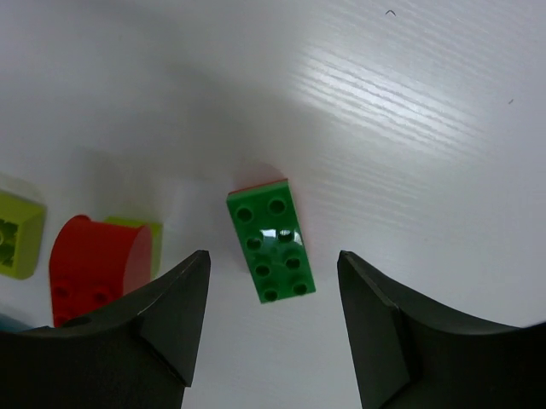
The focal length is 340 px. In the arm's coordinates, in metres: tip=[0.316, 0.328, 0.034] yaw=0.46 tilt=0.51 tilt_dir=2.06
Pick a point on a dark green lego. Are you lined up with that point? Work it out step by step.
Dark green lego: pixel (270, 239)
Going straight down, the gripper lands at: (273, 239)
Gap right in the image ≈ -0.002 m
Gap up in the image ≈ 0.001 m
Image right, in the arm's axes = (cos(yaw), sin(yaw)) = (cos(0.46), sin(0.46)) = (0.896, 0.444)
Image up, in the arm's axes = (-sin(yaw), cos(yaw)) = (-0.444, 0.896)
Move = gap right × image right + gap up × image up = -0.002 × (0.896, 0.444) + 0.001 × (-0.444, 0.896) = (-0.002, 0.000) m
Target = tip + move = (0.316, 0.328) + (-0.002, 0.000) = (0.314, 0.328) m
Length of the move = √((-0.002)² + 0.000²) = 0.002 m
Lined up (within 0.02 m)? 0.002 < 0.02, so yes
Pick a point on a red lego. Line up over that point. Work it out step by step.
Red lego: pixel (98, 263)
Going straight down, the gripper lands at: (273, 239)
Gap right in the image ≈ -0.074 m
Gap up in the image ≈ 0.001 m
Image right, in the arm's axes = (cos(yaw), sin(yaw)) = (cos(0.46), sin(0.46)) = (0.896, 0.444)
Image up, in the arm's axes = (-sin(yaw), cos(yaw)) = (-0.444, 0.896)
Move = gap right × image right + gap up × image up = -0.074 × (0.896, 0.444) + 0.001 × (-0.444, 0.896) = (-0.067, -0.032) m
Target = tip + move = (0.316, 0.328) + (-0.067, -0.032) = (0.249, 0.296) m
Length of the move = √((-0.067)² + (-0.032)²) = 0.074 m
Lined up before moving (within 0.02 m)? 0.074 ≥ 0.02, so no
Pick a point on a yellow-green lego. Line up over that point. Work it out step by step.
Yellow-green lego: pixel (17, 234)
Going straight down, the gripper lands at: (273, 239)
Gap right in the image ≈ -0.133 m
Gap up in the image ≈ 0.001 m
Image right, in the arm's axes = (cos(yaw), sin(yaw)) = (cos(0.46), sin(0.46)) = (0.896, 0.444)
Image up, in the arm's axes = (-sin(yaw), cos(yaw)) = (-0.444, 0.896)
Move = gap right × image right + gap up × image up = -0.133 × (0.896, 0.444) + 0.001 × (-0.444, 0.896) = (-0.120, -0.058) m
Target = tip + move = (0.316, 0.328) + (-0.120, -0.058) = (0.196, 0.270) m
Length of the move = √((-0.120)² + (-0.058)²) = 0.133 m
Lined up before moving (within 0.02 m)? 0.133 ≥ 0.02, so no
